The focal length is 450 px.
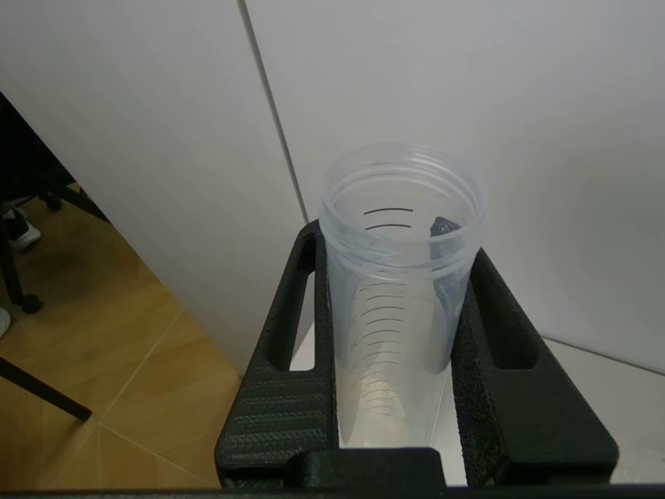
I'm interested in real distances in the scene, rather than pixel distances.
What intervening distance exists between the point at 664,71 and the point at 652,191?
7.7cm

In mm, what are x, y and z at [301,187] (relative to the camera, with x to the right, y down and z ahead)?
(-28, -57, 414)

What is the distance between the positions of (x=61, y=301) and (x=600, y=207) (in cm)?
171.6

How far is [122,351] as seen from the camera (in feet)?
4.592

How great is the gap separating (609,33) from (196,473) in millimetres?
1237

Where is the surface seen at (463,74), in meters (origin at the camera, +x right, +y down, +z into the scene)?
(0.074, -0.098, 0.247)

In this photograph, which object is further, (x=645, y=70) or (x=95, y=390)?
(x=95, y=390)

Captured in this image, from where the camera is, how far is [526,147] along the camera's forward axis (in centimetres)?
26.5

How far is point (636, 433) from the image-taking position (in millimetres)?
356

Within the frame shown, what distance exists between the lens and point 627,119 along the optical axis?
8.78 inches

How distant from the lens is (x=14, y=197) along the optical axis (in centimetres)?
124.0

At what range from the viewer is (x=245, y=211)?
19.95 inches

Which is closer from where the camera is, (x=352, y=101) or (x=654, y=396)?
(x=352, y=101)

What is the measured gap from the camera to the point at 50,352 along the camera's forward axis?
145.1 cm

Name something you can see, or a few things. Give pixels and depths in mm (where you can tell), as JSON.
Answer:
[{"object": "clear test tube", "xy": [397, 291]}, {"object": "wooden floor", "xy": [51, 361], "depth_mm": 1429}]

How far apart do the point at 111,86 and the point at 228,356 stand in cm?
81.8

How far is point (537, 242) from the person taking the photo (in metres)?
0.326

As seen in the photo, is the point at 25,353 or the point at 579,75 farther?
the point at 25,353
